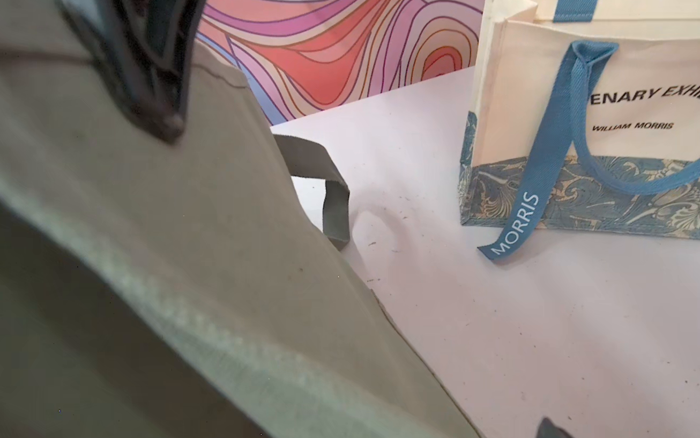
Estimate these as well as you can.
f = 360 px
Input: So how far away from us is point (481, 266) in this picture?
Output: 18.1 in.
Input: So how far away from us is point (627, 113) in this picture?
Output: 14.8 in.
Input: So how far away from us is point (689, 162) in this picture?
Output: 15.8 in.
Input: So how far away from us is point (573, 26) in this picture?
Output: 15.1 in.
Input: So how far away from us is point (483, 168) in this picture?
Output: 17.3 in.
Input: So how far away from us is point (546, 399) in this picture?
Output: 13.8 in.
